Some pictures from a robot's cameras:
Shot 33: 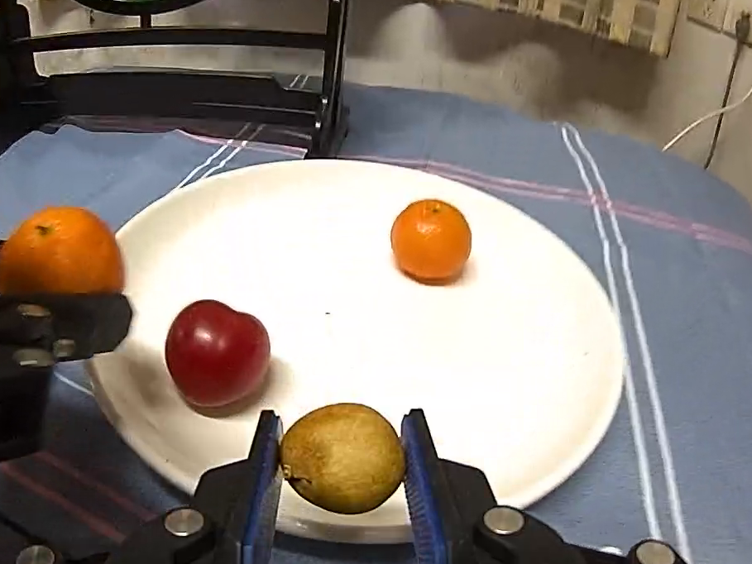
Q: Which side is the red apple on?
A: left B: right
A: A
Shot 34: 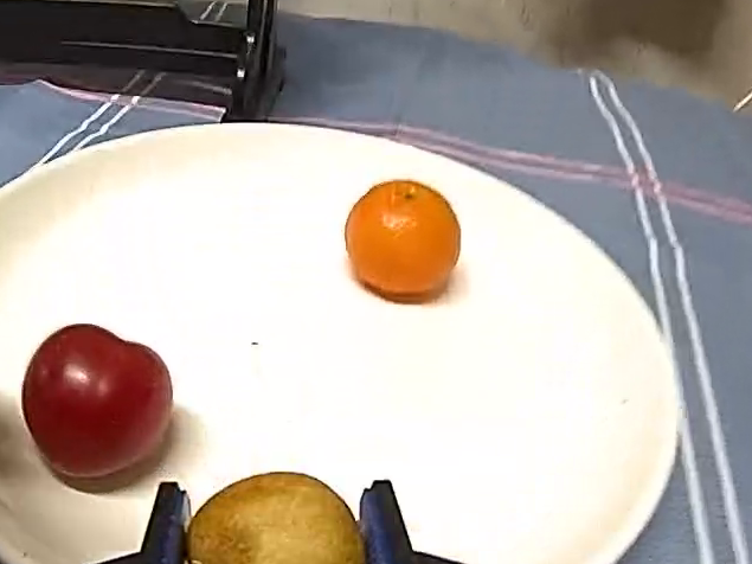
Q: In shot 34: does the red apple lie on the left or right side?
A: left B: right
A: A
